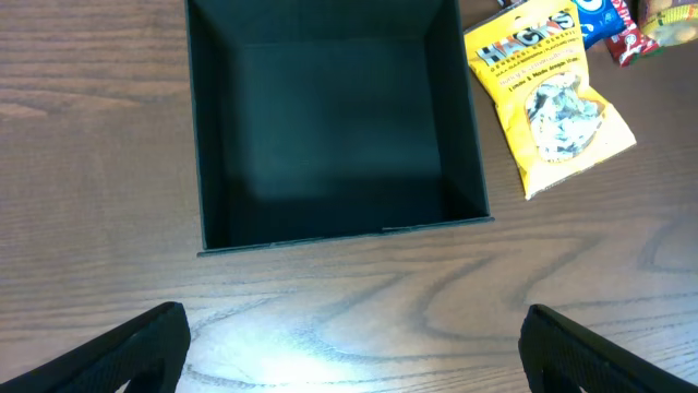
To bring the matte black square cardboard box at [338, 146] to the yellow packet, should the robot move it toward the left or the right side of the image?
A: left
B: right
B

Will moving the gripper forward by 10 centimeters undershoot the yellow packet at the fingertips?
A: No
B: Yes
B

